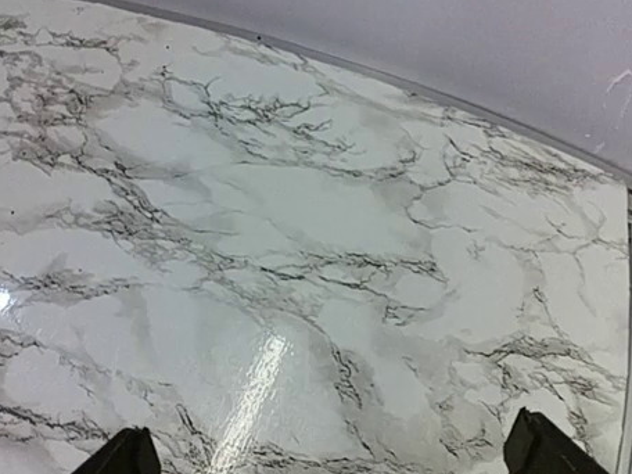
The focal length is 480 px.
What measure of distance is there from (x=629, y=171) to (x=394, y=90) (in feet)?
0.869

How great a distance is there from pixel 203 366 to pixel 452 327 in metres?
0.167

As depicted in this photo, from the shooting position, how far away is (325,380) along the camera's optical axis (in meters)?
0.289

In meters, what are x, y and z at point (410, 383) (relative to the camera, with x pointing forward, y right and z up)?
(0.293, 0.060, -0.094)

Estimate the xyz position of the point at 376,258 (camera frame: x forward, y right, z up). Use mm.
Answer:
(338, 43, -15)

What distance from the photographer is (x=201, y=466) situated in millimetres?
254

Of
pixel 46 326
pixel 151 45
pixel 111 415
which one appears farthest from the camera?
pixel 151 45

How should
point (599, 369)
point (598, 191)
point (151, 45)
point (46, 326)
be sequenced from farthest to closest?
1. point (151, 45)
2. point (598, 191)
3. point (599, 369)
4. point (46, 326)

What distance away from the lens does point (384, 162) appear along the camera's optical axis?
0.384 meters

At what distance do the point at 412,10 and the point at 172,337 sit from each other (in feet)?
1.114

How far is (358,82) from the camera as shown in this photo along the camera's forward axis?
0.432 meters

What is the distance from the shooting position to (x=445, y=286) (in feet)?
1.087

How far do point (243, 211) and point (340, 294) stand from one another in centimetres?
9.3

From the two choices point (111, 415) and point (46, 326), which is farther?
point (46, 326)

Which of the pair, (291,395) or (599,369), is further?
(599,369)

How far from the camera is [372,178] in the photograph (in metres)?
0.375

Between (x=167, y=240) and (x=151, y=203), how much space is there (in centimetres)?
3.5

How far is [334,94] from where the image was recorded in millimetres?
421

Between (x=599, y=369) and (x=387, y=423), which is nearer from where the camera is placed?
(x=387, y=423)

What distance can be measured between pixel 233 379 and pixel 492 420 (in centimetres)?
16.9

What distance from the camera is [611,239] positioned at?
37.1cm

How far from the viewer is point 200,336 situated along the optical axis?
296mm

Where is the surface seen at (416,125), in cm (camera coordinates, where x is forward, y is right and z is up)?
(41.0, 8.9, 9.8)
